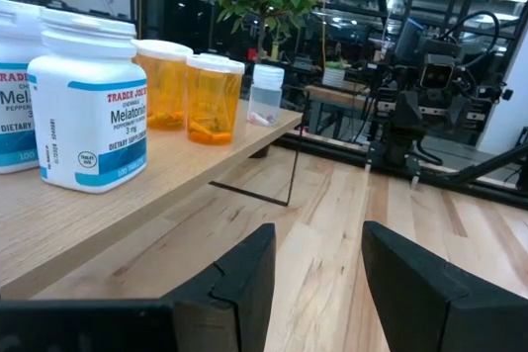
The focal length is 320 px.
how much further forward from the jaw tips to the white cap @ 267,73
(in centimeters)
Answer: 27.3cm.
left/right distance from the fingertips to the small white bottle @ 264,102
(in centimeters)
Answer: 3.9cm to the left.
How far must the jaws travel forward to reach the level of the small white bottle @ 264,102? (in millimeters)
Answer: 276mm.
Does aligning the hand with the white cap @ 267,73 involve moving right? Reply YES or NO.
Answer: NO.
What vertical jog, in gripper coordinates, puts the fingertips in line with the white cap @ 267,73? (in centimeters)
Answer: 4.7cm up.
